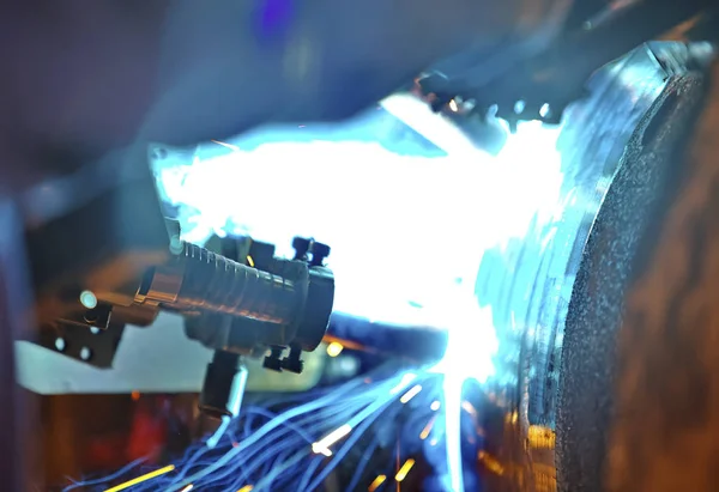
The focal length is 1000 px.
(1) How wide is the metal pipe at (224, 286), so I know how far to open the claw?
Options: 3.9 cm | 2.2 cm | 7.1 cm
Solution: 3.9 cm
